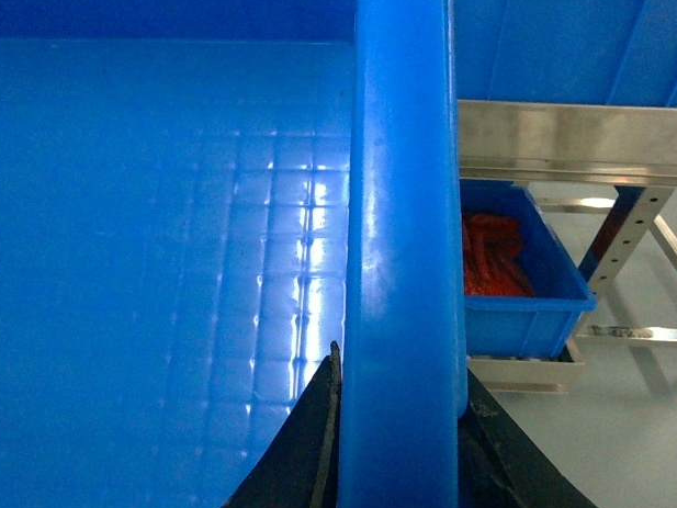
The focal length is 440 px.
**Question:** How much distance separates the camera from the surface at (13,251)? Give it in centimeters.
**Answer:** It's roughly 24.1cm from the lens.

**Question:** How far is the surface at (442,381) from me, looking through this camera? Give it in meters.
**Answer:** The surface at (442,381) sits about 0.064m away.

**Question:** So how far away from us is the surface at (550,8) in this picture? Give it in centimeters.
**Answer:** The camera is 44.8cm from the surface at (550,8).

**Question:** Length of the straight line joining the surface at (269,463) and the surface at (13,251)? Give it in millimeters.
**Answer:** My estimate is 244mm.

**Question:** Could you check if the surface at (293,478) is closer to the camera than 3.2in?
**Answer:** Yes

